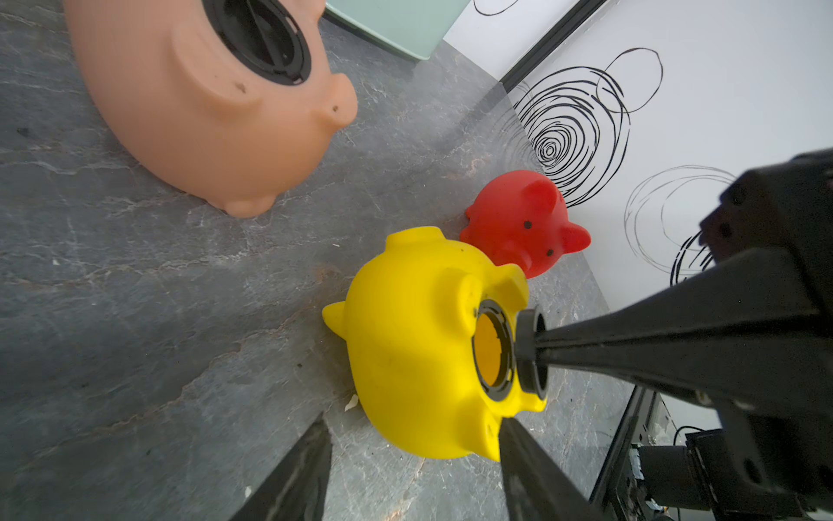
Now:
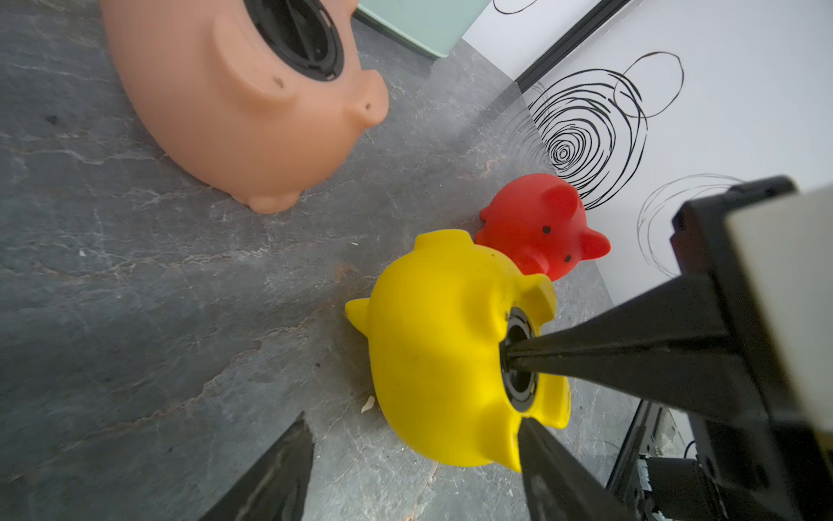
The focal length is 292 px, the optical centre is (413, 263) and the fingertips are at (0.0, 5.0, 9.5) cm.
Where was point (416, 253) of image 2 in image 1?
[388, 251]
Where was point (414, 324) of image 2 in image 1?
[389, 320]
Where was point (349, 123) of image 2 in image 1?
[317, 125]
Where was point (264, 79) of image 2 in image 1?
[225, 85]
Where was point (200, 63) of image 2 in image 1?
[162, 71]
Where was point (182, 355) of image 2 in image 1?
[160, 360]
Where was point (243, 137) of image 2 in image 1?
[211, 143]
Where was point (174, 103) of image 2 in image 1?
[140, 111]
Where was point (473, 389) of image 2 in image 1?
[449, 384]
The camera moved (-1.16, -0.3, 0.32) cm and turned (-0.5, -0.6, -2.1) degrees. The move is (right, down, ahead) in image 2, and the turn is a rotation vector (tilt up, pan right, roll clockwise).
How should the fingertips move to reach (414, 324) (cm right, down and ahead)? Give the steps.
Same point in image 1: (389, 320)
Lens distortion: small
With the camera's turn undone = (389, 320) rotated by (0.5, 0.6, 2.1) degrees = (390, 316)
Disparity in x = 390 − 414 = -24 px
Pixels from centre = 390 − 413 = -23 px
Depth = (focal length × move right − pixels from centre × move ahead) ÷ disparity = (292 × (-1.16) − (-23) × 0.32) ÷ (-24) = (-338.72 − (-7.36)) ÷ (-24) = -331.36 ÷ (-24) = 13.8 cm
Right of the camera ≈ 0.0 cm
Down from the camera ≈ 2.7 cm
Offset = (right, down, depth) − fingertips = (0.0, 2.7, 13.8) − (0.0, 5.0, 9.5) = (0.0, -2.3, 4.3) cm
Is that point where the fingertips would close? no
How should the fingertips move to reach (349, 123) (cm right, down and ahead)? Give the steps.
Same point in image 1: (317, 125)
Lens distortion: small
With the camera's turn undone = (317, 125) rotated by (0.5, 0.6, 2.1) degrees = (325, 119)
Disparity in x = 325 − 349 = -24 px
Pixels from centre = 325 − 413 = -88 px
Depth = (focal length × move right − pixels from centre × move ahead) ÷ disparity = (292 × (-1.16) − (-88) × 0.32) ÷ (-24) = (-338.72 − (-28.16)) ÷ (-24) = -310.56 ÷ (-24) = 12.9 cm
Right of the camera ≈ -2.9 cm
Down from the camera ≈ -5.8 cm
Offset = (right, down, depth) − fingertips = (-2.9, -5.8, 12.9) − (0.0, 5.0, 9.5) = (-2.9, -10.8, 3.4) cm
Is that point where the fingertips would close? no
